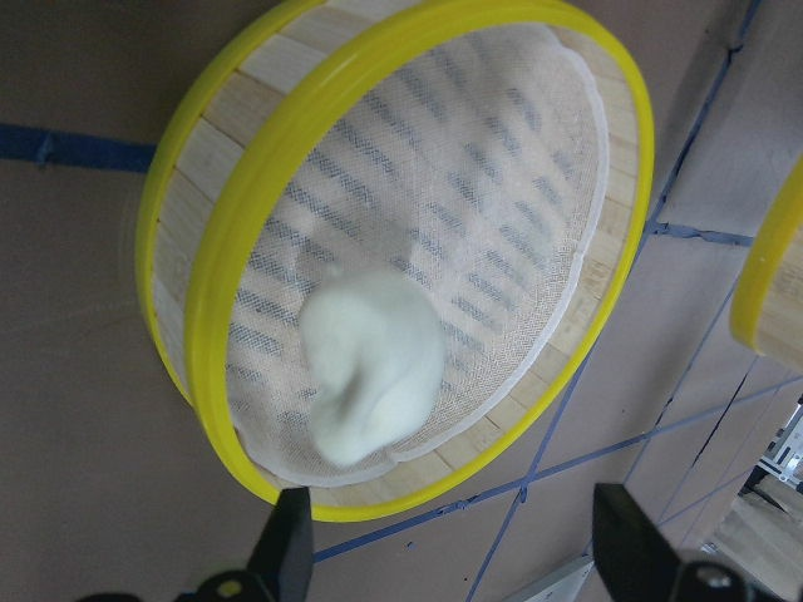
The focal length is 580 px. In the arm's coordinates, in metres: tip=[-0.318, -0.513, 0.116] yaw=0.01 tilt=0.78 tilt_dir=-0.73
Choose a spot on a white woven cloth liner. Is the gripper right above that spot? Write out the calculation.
White woven cloth liner: at (461, 178)
Where the gripper would land: (289, 341)
Offset right in the image ~ 0.087 m
Offset up in the image ~ 0.043 m
Image right, in the arm's axes = (cos(yaw), sin(yaw)) = (cos(0.01), sin(0.01)) = (1.000, 0.010)
Image up, in the arm's axes = (-sin(yaw), cos(yaw)) = (-0.010, 1.000)
Move = offset right * image right + offset up * image up = 0.087 * (1.000, 0.010) + 0.043 * (-0.010, 1.000) = (0.087, 0.044) m
Goal = tip + move = (-0.318, -0.513) + (0.087, 0.044) = (-0.231, -0.469) m
Length of the move = sqrt(0.087**2 + 0.044**2) = 0.097 m
Lined up (within 0.02 m)? 0.097 >= 0.02, so no
